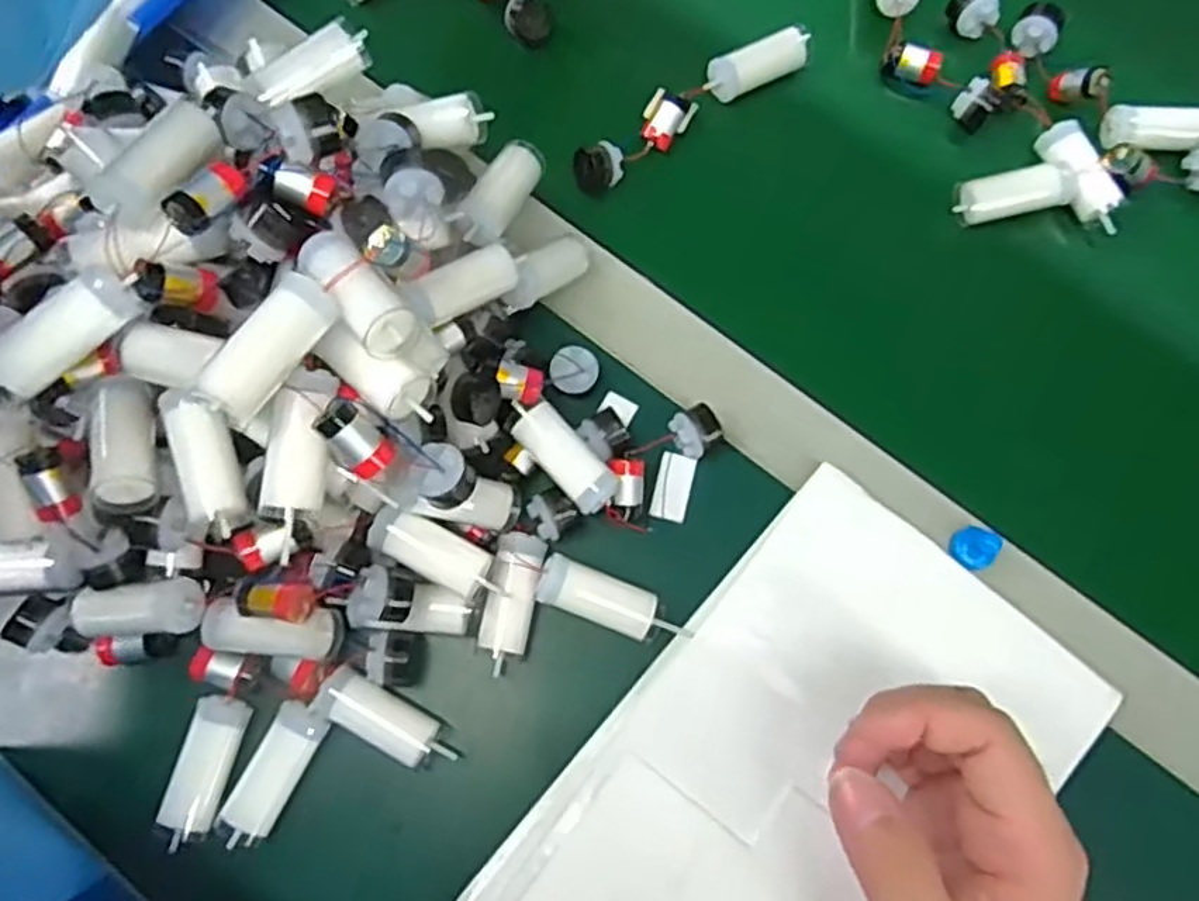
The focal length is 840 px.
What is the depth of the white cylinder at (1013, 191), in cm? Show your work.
Endpoints: (952, 209), (1074, 181)
Real size ≈ 6.1 cm
Size in the image = √((1074 - 952)² + (209 - 181)²) = 125 px
Distance = focal length · real size / size in the image = 840 · 6.1 / 125 = 41.0 cm
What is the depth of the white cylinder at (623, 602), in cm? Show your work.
Endpoints: (541, 575), (691, 633)
Real size ≈ 6.6 cm
Size in the image = √((691 - 541)² + (633 - 575)²) = 161 px
Distance = focal length · real size / size in the image = 840 · 6.6 / 161 = 34.4 cm
